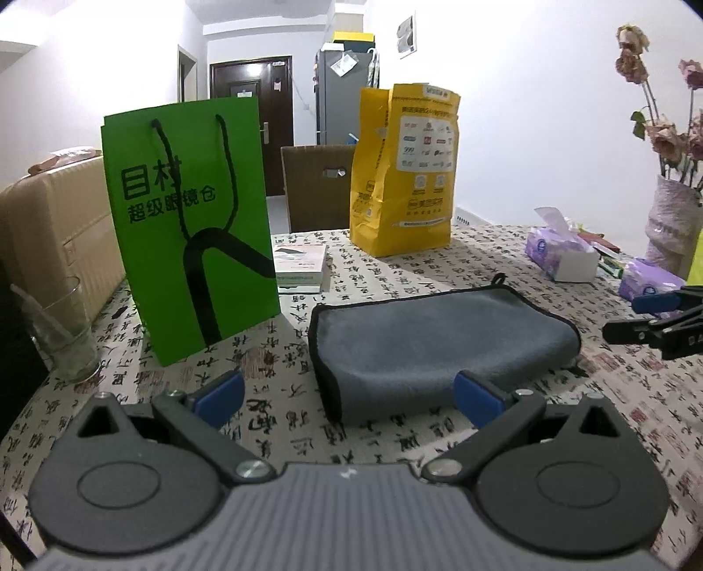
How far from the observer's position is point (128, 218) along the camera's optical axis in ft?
0.82

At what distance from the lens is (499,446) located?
64mm

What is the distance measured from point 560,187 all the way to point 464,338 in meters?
0.93

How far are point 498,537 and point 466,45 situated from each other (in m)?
1.82

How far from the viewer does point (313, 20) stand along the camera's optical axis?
3261mm

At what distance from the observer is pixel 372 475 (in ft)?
0.18

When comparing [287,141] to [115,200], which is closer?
[115,200]

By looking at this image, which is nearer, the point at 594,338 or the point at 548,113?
the point at 594,338

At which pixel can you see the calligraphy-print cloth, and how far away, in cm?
(396,444), 24.4 cm

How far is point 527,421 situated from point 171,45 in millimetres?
3678

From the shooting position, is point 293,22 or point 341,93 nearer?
point 341,93

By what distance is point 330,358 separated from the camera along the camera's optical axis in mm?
317

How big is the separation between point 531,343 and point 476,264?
0.911 feet

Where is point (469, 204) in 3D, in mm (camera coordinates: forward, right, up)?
(1551, 606, 449)

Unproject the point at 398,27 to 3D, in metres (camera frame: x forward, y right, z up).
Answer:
(1.942, 0.379, 2.096)

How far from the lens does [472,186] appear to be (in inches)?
58.34

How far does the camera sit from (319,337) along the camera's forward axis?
0.35 meters

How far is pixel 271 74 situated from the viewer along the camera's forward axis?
3728 mm
